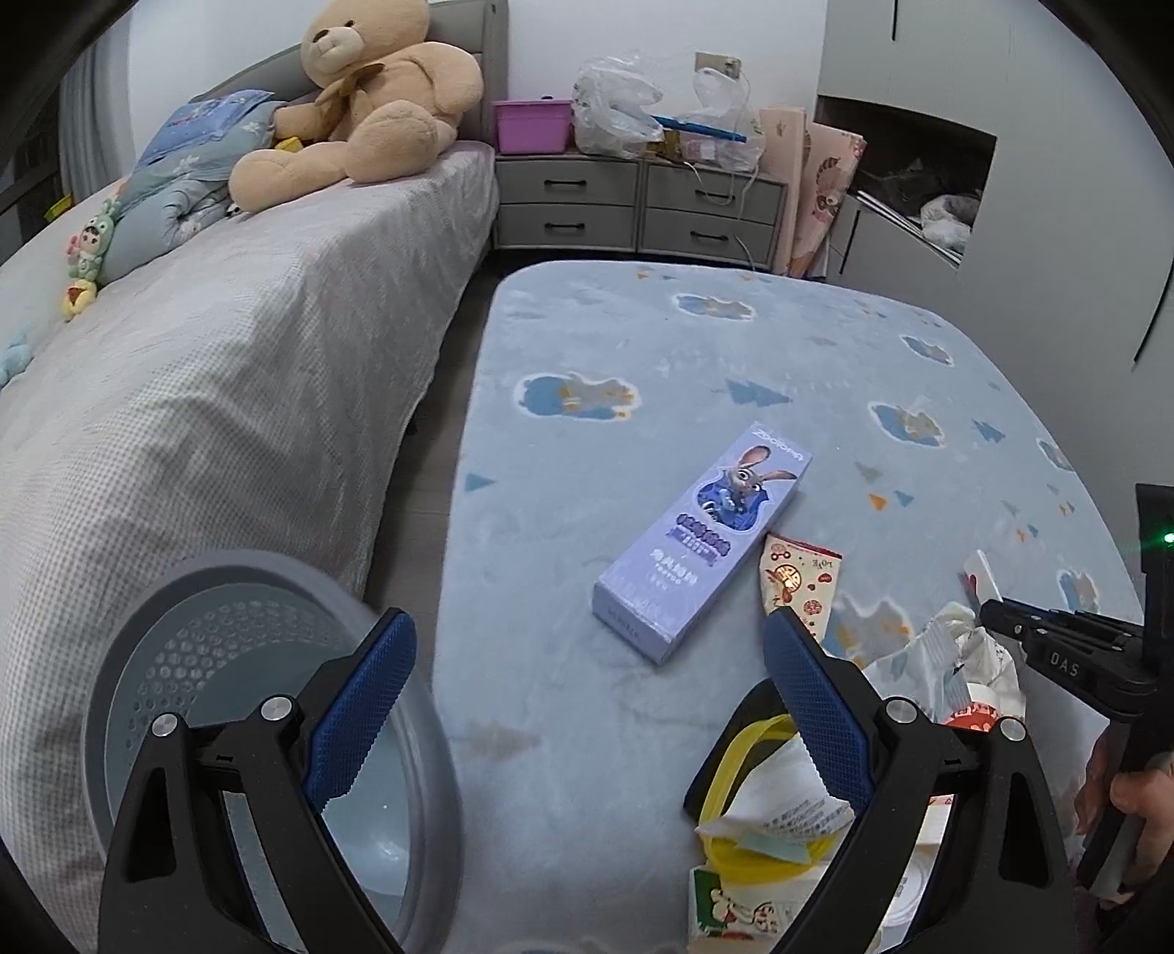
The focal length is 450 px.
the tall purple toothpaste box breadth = 0.042 meters.
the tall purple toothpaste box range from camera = 0.195 meters.
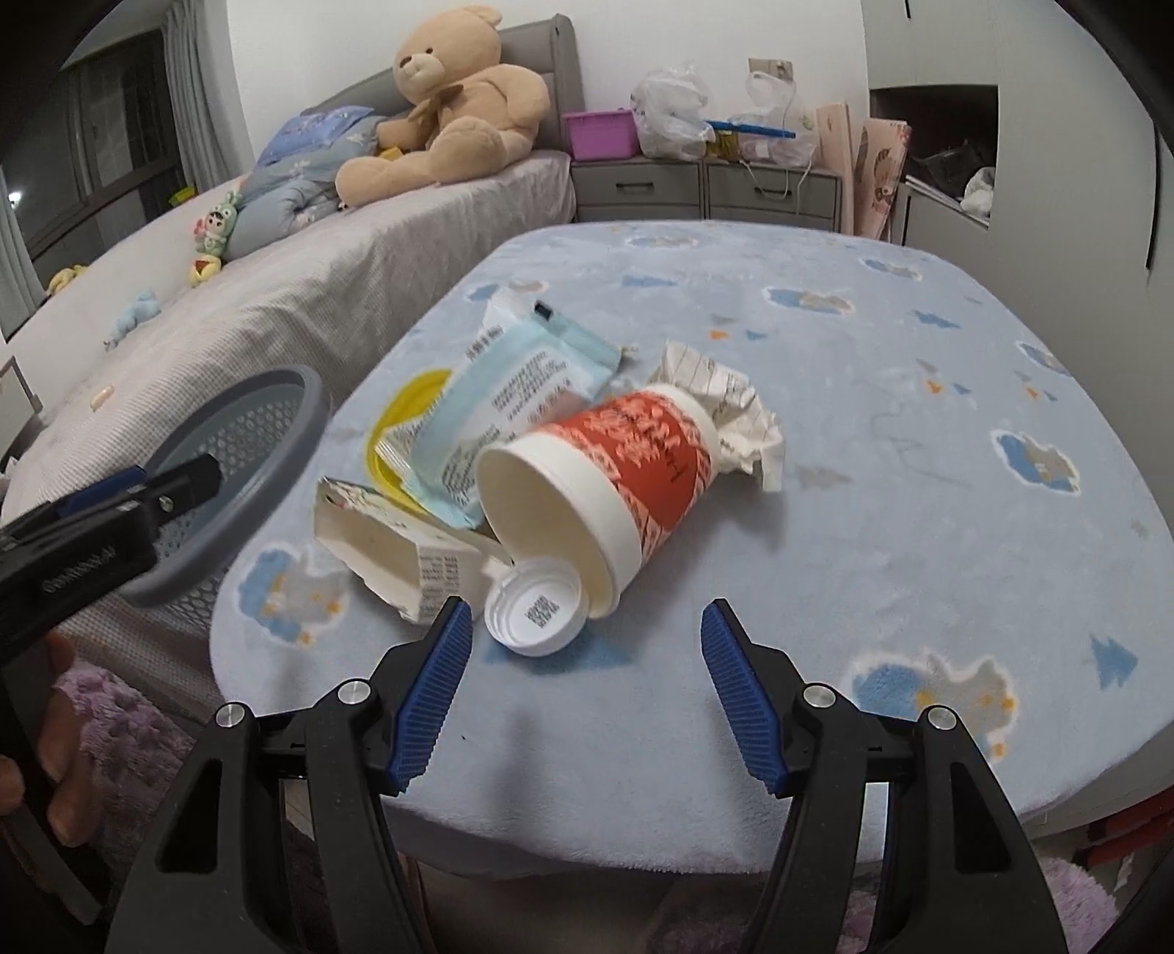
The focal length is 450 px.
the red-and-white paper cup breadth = 0.059 meters.
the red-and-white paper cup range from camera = 0.138 meters.
